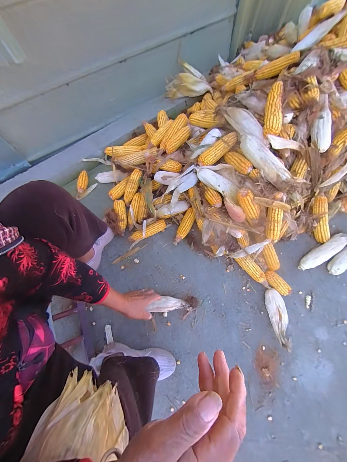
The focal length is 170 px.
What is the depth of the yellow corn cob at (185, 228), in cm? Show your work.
Endpoints: (192, 207), (175, 245)
Physical size: about 17.8 cm
Apparent size = sqrt((192 - 175)^2 + (245 - 207)^2) = 42 px
Depth = focal length * physical size / apparent size = 170 * 17.8 / 42 = 72.0 cm
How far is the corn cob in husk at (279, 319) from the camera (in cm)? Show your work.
Endpoints: (269, 287), (290, 351)
Physical size: about 24.6 cm
Apparent size = sqrt((290 - 269)^2 + (351 - 287)^2) = 67 px
Depth = focal length * physical size / apparent size = 170 * 24.6 / 67 = 62.4 cm
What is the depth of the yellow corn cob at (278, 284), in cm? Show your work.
Endpoints: (265, 271), (289, 294)
Physical size: about 12.8 cm
Apparent size = sqrt((289 - 265)^2 + (294 - 271)^2) = 33 px
Depth = focal length * physical size / apparent size = 170 * 12.8 / 33 = 65.9 cm
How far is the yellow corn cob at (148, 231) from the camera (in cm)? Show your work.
Endpoints: (129, 240), (165, 222)
Physical size: about 17.3 cm
Apparent size = sqrt((165 - 129)^2 + (240 - 222)^2) = 40 px
Depth = focal length * physical size / apparent size = 170 * 17.3 / 40 = 73.5 cm
